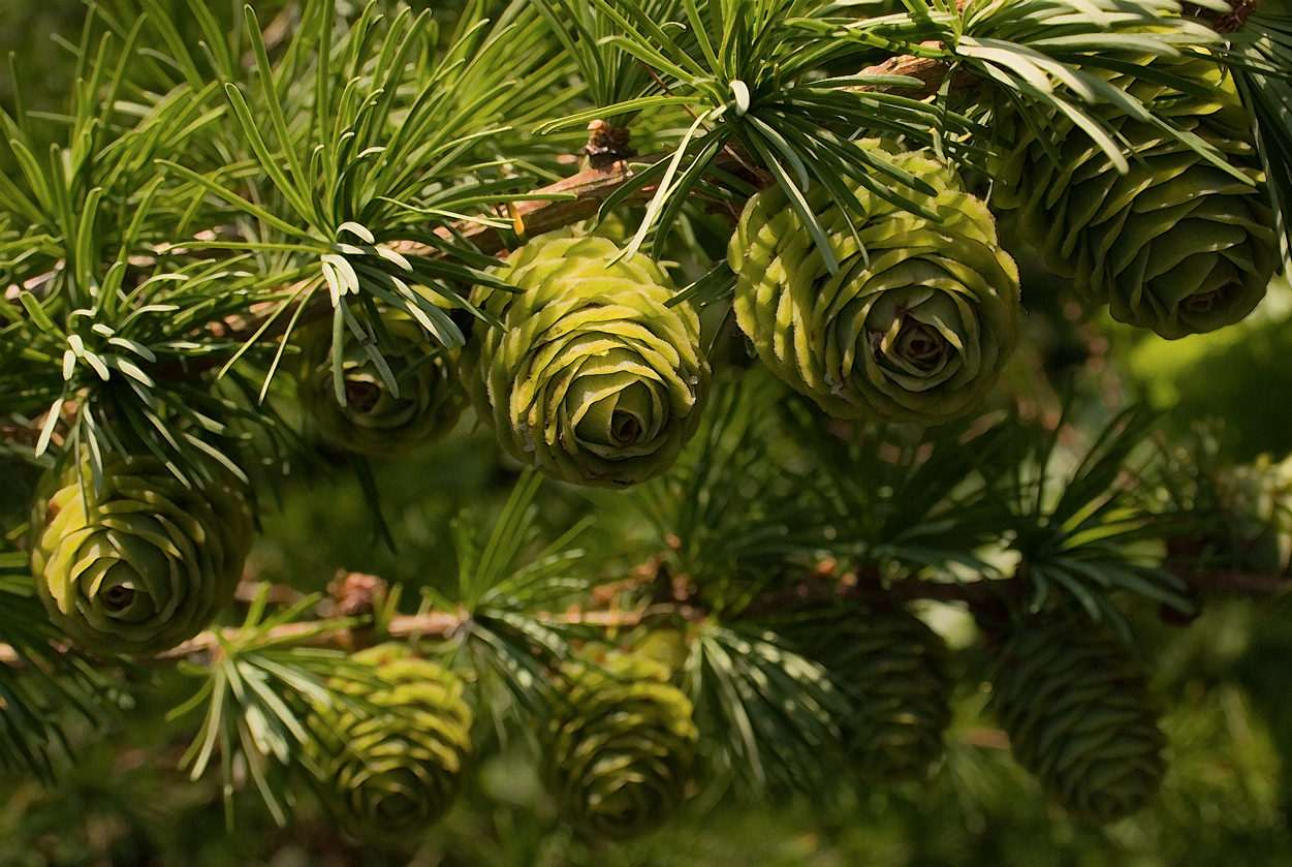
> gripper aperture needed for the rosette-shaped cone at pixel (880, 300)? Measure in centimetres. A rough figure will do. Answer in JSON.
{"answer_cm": 2}
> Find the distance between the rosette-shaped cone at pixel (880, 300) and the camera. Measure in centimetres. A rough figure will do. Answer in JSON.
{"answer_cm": 11}
